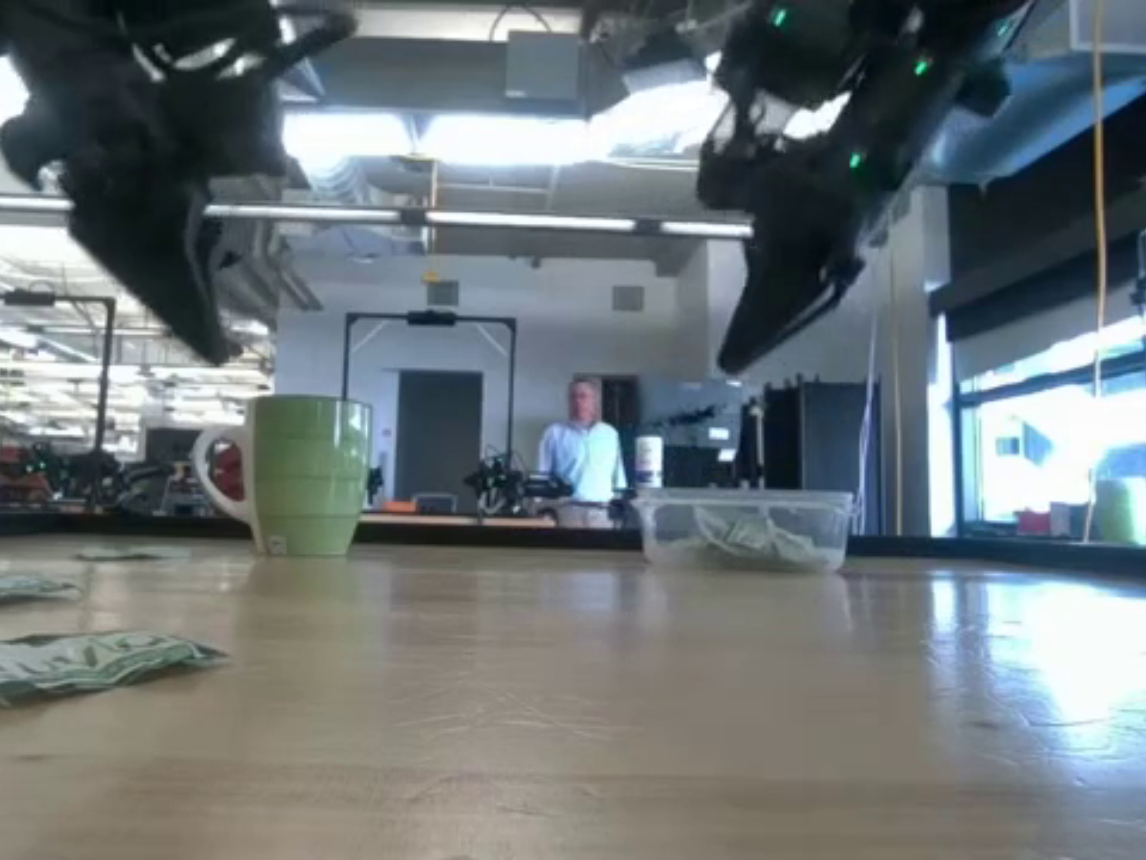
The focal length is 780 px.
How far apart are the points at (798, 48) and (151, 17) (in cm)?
35.3
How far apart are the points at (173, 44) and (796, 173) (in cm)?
32.3
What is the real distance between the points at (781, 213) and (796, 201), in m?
0.008
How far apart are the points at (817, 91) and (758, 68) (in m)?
0.038
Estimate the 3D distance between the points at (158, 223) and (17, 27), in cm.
11.8
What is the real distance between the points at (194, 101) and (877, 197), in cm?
36.8
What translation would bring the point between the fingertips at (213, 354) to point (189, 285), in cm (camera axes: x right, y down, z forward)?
-0.5, -3.1, -1.8
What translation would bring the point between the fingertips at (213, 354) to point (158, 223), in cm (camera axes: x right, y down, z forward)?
-1.9, -6.1, -1.9
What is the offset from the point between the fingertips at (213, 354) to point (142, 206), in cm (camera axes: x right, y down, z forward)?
-2.0, -6.4, -3.6
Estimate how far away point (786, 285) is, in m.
0.453
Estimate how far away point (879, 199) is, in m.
0.442
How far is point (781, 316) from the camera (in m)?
0.451
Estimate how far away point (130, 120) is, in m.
0.308
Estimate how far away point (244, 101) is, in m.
0.382
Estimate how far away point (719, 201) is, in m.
0.501
